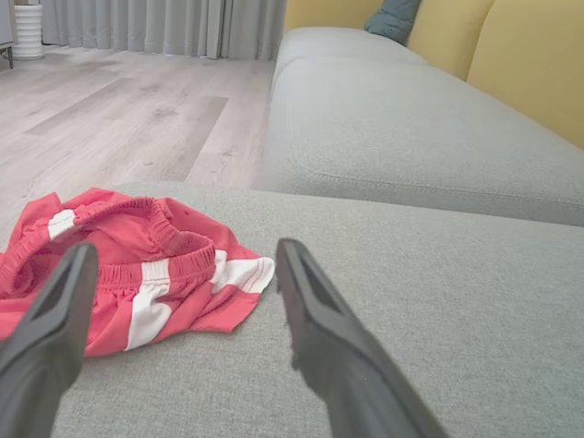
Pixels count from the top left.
Between pixel (470, 79) and pixel (358, 69), the nearer to the camera turns out to be pixel (358, 69).
The distance from the camera to pixel (164, 122) is 1.964 m.
Pixel (334, 319) appears at a camera distance of 0.084 m.
The nearer to the camera, of pixel (123, 212) and pixel (447, 164), is pixel (123, 212).
Pixel (164, 122) and pixel (123, 212) sit about 1.774 m from each other.
